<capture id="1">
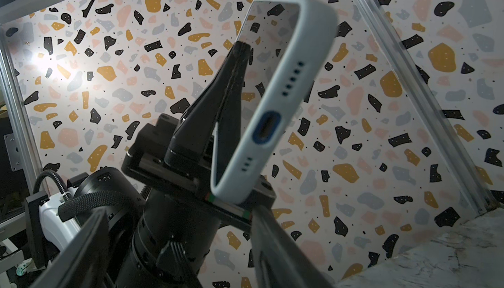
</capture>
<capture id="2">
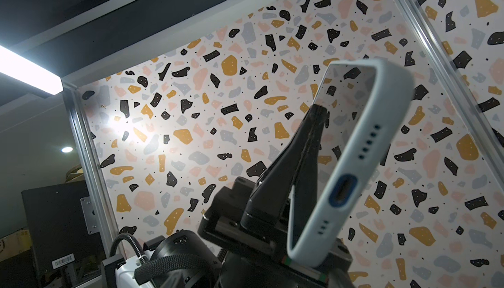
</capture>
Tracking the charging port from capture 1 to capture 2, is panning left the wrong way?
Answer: yes
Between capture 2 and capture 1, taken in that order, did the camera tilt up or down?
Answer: down
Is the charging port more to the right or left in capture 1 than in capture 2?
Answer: left
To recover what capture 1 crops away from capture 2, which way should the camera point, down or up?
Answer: up
